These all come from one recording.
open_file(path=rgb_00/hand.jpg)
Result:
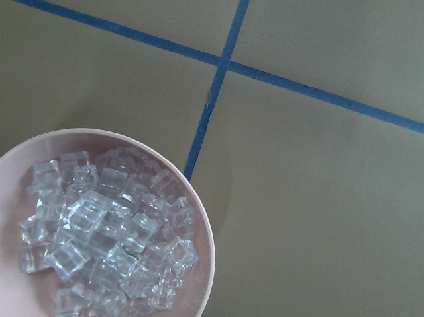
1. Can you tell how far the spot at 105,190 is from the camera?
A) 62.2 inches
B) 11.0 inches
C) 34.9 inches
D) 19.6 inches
B
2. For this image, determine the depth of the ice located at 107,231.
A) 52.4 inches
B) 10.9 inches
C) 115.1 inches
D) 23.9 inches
B
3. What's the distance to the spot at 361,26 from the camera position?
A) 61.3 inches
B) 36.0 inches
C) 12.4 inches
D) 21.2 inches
C
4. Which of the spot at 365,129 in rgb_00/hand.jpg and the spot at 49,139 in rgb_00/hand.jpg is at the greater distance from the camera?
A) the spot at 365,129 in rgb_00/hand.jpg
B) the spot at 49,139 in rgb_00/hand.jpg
A
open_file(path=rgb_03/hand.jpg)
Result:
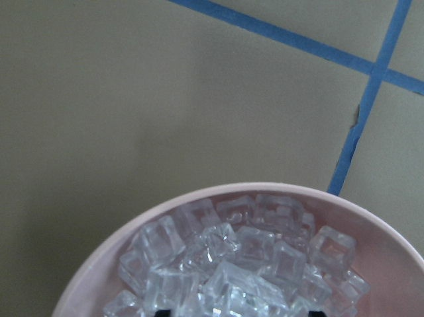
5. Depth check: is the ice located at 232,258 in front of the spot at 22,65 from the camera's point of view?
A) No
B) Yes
B
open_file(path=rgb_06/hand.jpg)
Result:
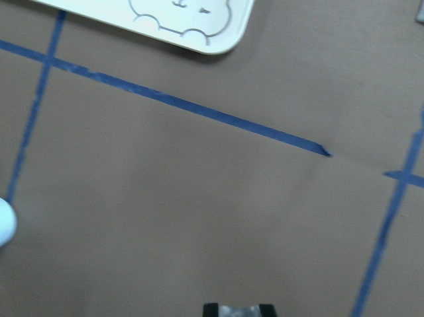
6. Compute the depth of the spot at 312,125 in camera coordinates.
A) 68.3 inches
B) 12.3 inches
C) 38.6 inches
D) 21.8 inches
B
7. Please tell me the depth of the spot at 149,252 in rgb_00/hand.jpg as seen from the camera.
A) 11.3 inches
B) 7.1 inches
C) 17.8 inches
A
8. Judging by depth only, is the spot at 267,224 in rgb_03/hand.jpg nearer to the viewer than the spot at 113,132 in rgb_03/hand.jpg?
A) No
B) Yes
B
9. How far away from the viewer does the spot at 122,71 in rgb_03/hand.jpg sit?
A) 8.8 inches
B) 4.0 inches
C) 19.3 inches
A
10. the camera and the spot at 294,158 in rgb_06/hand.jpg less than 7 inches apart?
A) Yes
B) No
B
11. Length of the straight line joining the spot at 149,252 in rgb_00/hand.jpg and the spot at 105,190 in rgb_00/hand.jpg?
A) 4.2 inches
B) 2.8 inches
B
